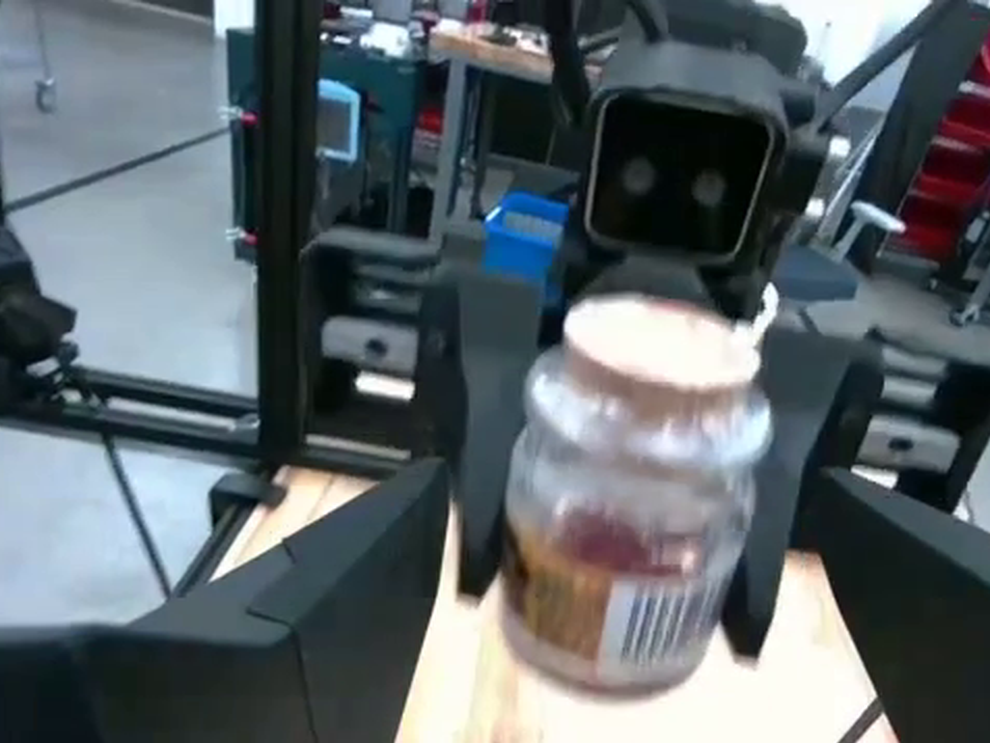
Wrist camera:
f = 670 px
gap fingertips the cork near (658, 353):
2.6 centimeters
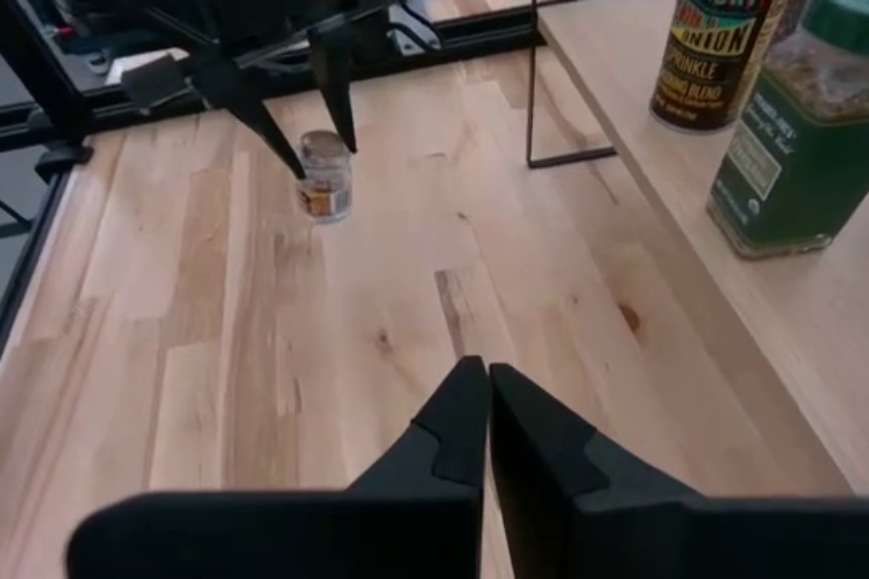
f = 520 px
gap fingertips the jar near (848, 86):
16.4 centimeters
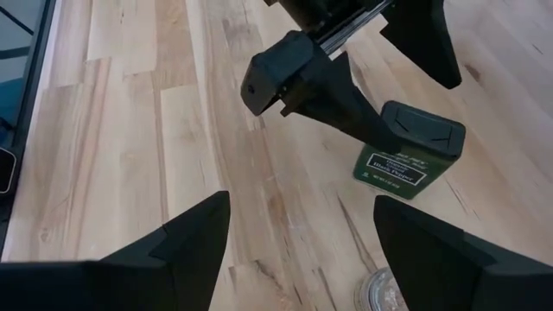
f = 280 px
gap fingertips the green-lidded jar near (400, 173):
14.2 centimeters
